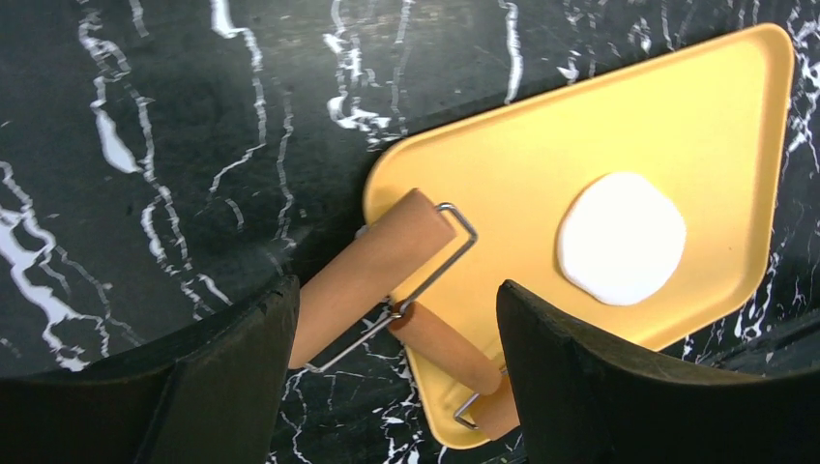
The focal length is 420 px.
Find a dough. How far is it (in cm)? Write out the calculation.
Pixel: (622, 238)
Edges: (580, 287), (662, 194)
Size in the image = sqrt((662 - 580)^2 + (287 - 194)^2) = 124 px
True size ≈ 8.7 cm
Distance from the camera = focal length * true size / size in the image = 420 * 8.7 / 124 = 29.5 cm
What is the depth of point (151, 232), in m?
0.193
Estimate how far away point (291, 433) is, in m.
0.255
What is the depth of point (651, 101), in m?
0.263
